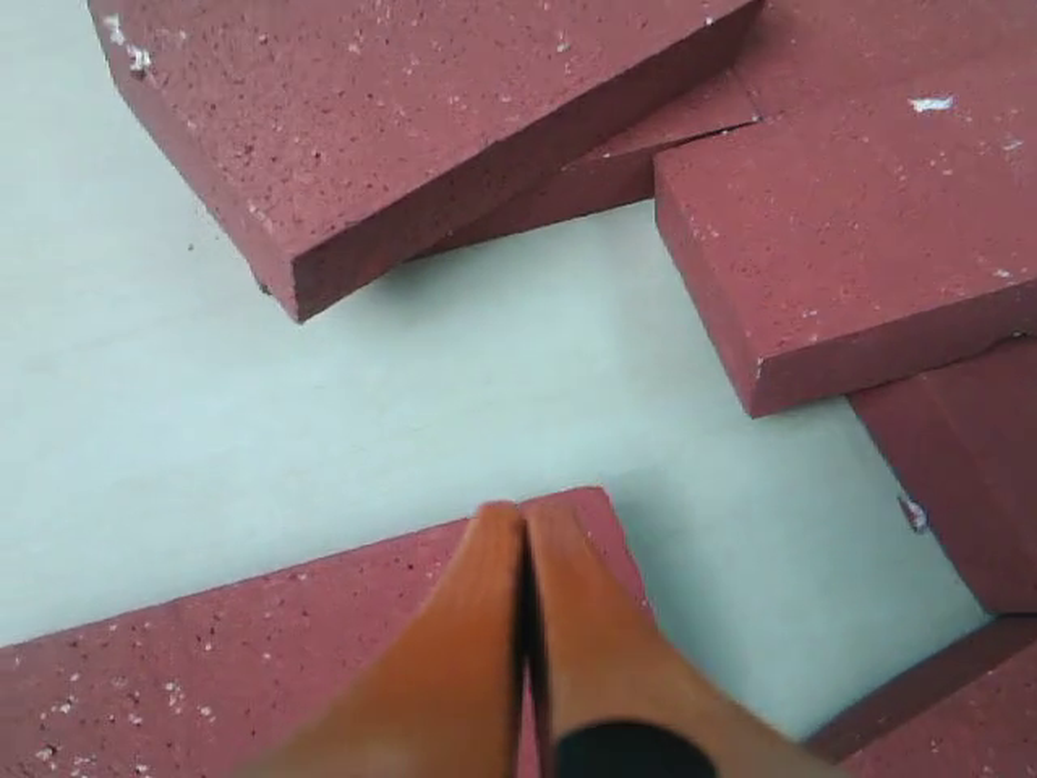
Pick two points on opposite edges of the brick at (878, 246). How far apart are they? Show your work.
Actual span ≈ 12.3 cm
Opposite edges: (837, 104), (915, 371)
Span in the image = √((915 − 837)² + (371 − 104)²) = 278 px
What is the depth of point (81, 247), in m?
0.33
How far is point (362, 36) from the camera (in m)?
0.27
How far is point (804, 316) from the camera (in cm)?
29.7
